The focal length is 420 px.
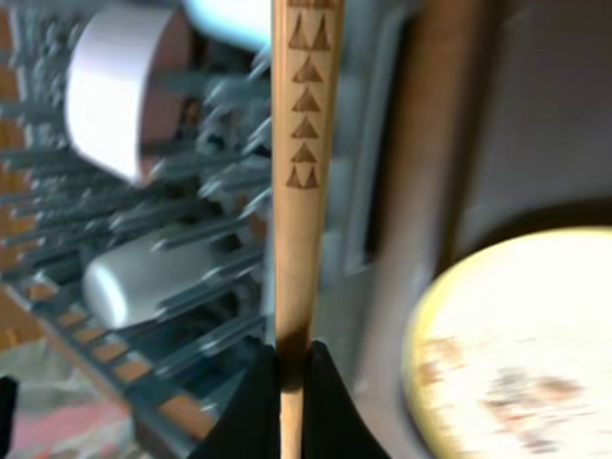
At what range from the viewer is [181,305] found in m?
0.31

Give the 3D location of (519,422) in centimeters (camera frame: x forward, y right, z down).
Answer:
(24.5, 12.4, 11.2)

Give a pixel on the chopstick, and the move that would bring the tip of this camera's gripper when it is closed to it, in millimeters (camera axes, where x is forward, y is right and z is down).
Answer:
(297, 191), offset (-24, 3, -41)

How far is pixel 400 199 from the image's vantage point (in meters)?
0.26

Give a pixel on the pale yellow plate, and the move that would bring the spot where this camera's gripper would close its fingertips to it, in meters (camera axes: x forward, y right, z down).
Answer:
(559,344), offset (0.128, 0.138, 0.026)

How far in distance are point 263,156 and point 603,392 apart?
0.24 meters

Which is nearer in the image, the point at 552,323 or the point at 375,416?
the point at 552,323

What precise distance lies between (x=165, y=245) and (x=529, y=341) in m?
0.23

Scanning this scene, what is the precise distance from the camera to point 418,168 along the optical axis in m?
0.25

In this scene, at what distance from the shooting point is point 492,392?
25.0 centimetres

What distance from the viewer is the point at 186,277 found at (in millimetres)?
329

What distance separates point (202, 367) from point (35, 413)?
0.68 metres

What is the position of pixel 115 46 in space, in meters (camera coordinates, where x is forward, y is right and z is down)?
(0.233, -0.110, -0.106)

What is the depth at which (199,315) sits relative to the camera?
391 mm

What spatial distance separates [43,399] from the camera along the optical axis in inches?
32.75

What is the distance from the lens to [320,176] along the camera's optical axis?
0.07m

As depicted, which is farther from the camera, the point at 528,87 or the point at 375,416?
the point at 375,416

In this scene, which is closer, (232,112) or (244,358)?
(232,112)

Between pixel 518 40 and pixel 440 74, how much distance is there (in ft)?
0.13
